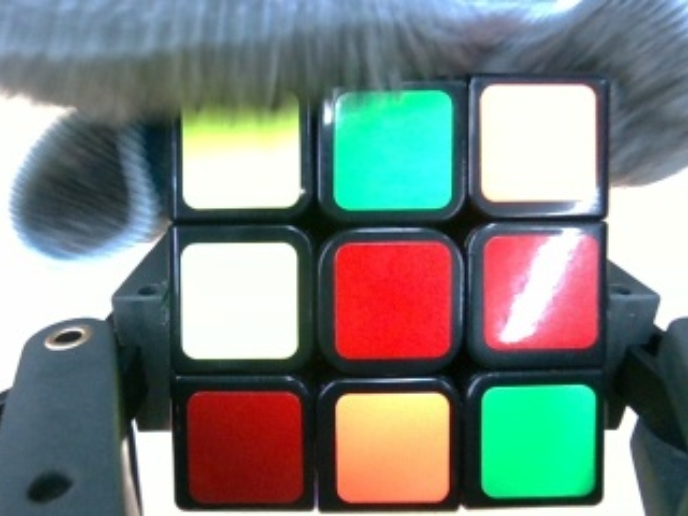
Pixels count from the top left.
What is the depth value of the colour puzzle cube seen at [390, 295]? Reply in plain English.
Roughly 7.2 centimeters.
Need depth of point [280, 422] from the camera. Reply in plain English.
Estimated at 7.3 centimeters.
Find the distance between point [661, 407] and the camera. Reply in plain English.
Around 7.0 centimeters.
Estimate, in the real 3D scene, the distance from the colour puzzle cube seen at [390, 295] to point [280, 422]. Reply in plain English.
Looks like 2.6 centimeters.
